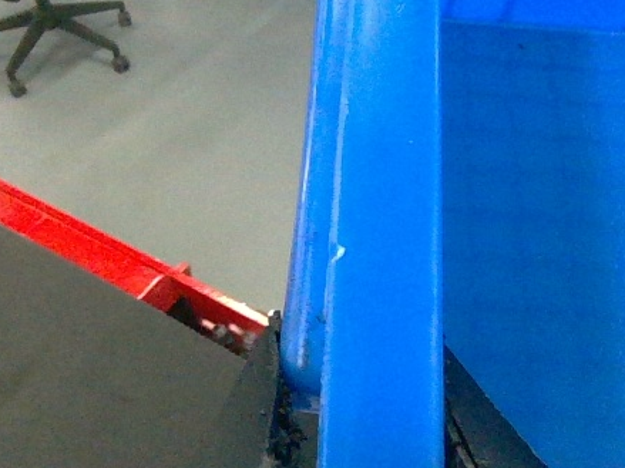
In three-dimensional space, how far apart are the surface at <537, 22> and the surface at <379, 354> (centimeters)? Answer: 26.8 cm.
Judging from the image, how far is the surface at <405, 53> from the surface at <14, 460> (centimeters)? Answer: 37.0 cm.
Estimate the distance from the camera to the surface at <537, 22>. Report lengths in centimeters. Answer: 28.6 cm.
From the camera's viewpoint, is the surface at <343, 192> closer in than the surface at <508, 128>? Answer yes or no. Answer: Yes.
